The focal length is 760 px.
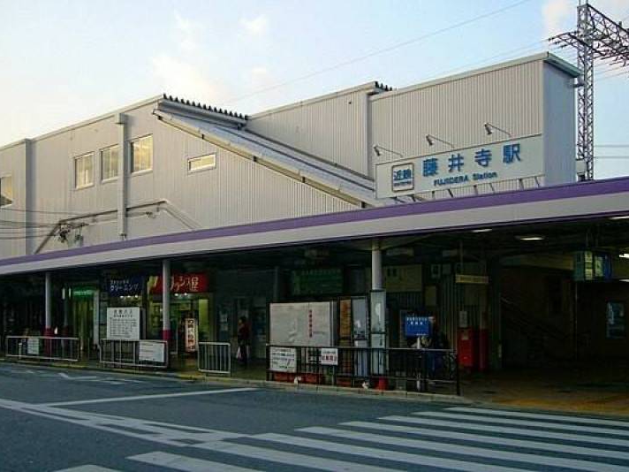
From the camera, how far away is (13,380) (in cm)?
2319

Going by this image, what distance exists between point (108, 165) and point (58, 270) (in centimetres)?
583

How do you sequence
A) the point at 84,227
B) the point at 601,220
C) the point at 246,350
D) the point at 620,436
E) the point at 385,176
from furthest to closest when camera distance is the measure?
1. the point at 84,227
2. the point at 246,350
3. the point at 385,176
4. the point at 601,220
5. the point at 620,436

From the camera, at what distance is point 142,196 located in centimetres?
3378

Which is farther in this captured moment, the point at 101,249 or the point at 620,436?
the point at 101,249

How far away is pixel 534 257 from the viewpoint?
27283 millimetres

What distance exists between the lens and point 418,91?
27.0 meters

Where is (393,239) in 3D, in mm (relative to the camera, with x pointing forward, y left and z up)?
(19955, -2065, -81)

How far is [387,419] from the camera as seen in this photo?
1423 cm

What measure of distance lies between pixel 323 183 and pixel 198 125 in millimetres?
8277

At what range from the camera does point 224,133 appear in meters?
31.7

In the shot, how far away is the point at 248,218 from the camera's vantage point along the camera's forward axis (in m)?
29.0

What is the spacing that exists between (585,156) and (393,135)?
13.5 metres

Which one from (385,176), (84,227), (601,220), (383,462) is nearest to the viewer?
(383,462)

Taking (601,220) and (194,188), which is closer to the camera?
(601,220)

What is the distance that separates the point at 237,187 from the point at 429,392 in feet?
45.2

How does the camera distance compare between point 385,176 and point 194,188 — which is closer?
point 385,176

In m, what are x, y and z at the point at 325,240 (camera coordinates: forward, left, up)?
(20.61, -0.30, -0.13)

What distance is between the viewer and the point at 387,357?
19172mm

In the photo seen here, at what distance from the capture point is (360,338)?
2035cm

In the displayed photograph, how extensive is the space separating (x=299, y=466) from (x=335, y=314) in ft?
37.9

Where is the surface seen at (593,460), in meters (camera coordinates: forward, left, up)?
(10.12, -3.69, -2.96)

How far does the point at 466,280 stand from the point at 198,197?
1402 centimetres
